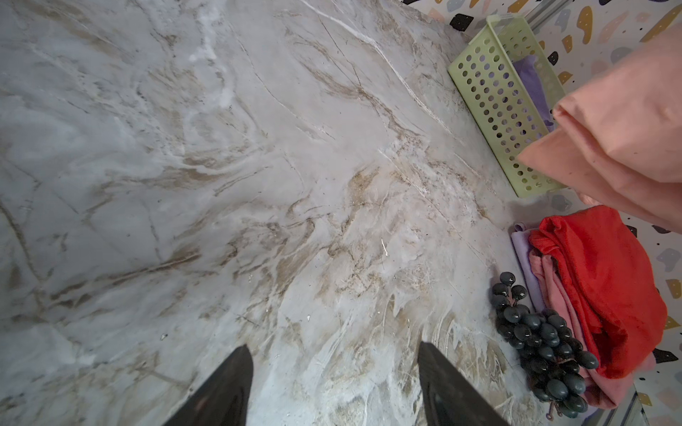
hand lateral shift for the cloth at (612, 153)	right: 30 cm
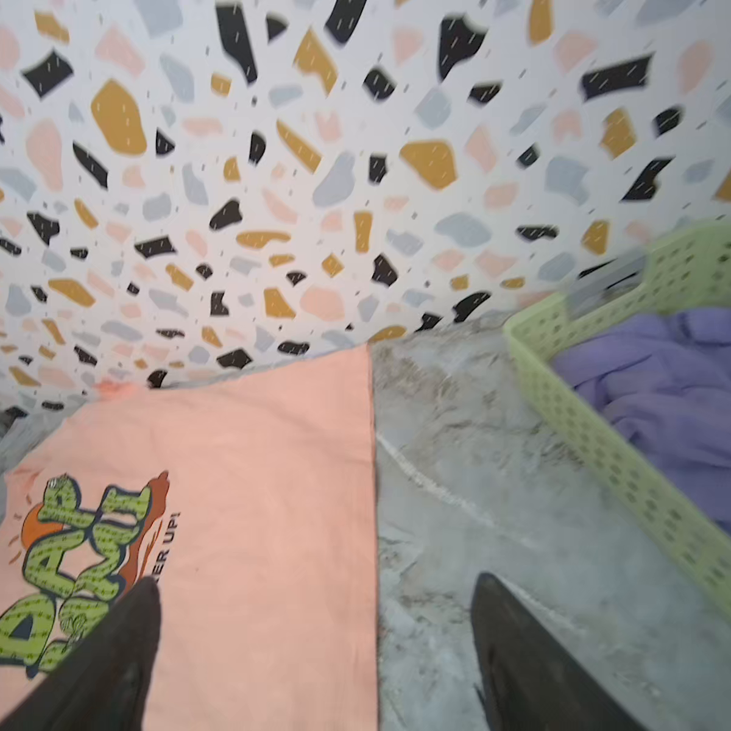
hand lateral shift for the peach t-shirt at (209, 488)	left: 12 cm
